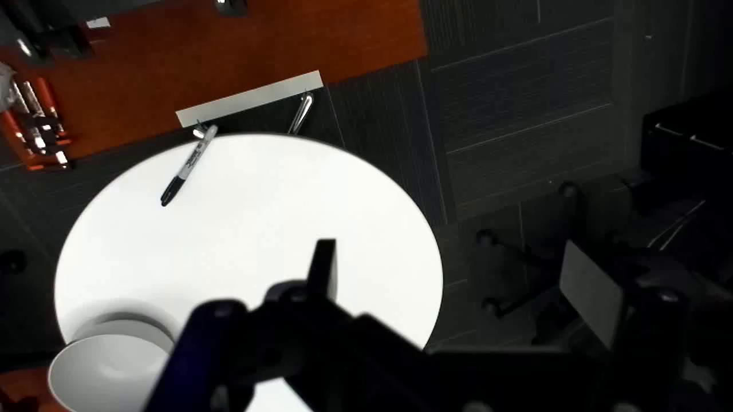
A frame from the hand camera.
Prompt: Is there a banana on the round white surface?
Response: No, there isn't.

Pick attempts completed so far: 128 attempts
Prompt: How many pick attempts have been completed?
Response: 128 attempts

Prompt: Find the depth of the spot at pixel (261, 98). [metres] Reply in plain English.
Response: In camera coordinates, the spot at pixel (261, 98) has a depth of 1.27 metres.

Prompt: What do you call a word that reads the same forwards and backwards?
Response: A palindrome.

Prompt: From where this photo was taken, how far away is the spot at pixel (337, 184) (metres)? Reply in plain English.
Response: From where the picture was taken, the spot at pixel (337, 184) is about 0.62 metres away.

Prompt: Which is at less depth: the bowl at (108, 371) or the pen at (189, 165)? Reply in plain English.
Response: In the depth comparison of the bowl at (108, 371) and the pen at (189, 165), the closer one is the pen.

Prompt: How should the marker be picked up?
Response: Grip it gently around the middle.

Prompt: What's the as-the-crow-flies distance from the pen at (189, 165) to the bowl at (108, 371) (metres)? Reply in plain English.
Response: The segment joining the pen at (189, 165) and the bowl at (108, 371) has a length of 0.37 metres.

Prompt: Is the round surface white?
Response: Yes, the round surface is white.

